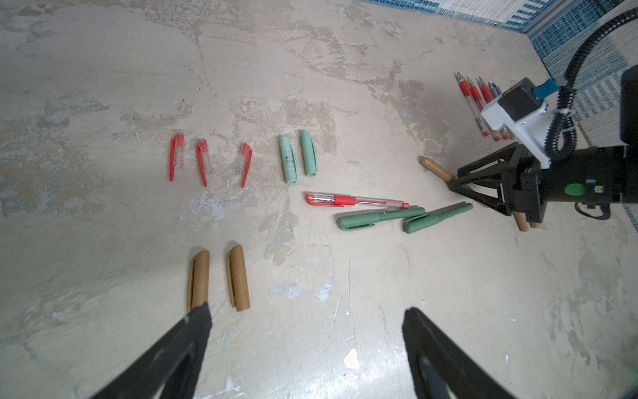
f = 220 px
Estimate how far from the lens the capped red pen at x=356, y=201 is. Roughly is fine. Its depth is about 287 mm.
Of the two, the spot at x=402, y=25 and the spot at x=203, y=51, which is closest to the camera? The spot at x=203, y=51, by the look of it.
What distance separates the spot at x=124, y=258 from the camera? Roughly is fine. It's about 207 mm away.
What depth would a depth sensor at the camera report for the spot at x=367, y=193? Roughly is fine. Close to 308 mm.
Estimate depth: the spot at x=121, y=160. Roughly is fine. The depth is 230 mm.
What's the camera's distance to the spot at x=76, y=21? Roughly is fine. About 262 mm from the camera.
